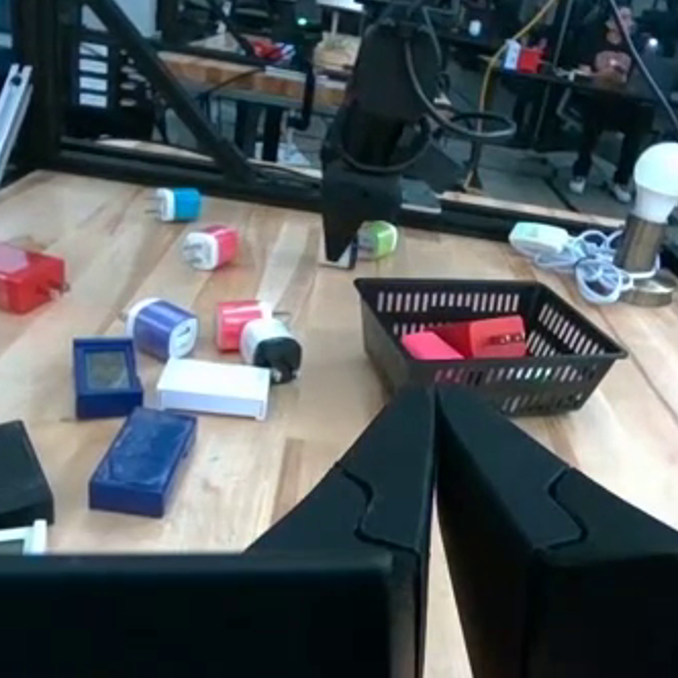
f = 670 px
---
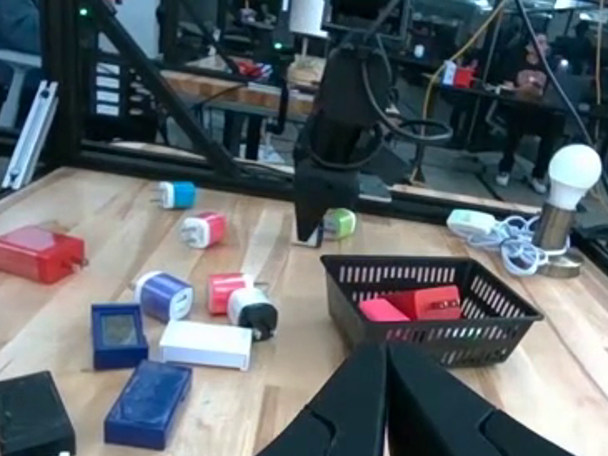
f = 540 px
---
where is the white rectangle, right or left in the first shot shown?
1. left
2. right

1.

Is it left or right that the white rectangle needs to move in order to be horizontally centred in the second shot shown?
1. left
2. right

2.

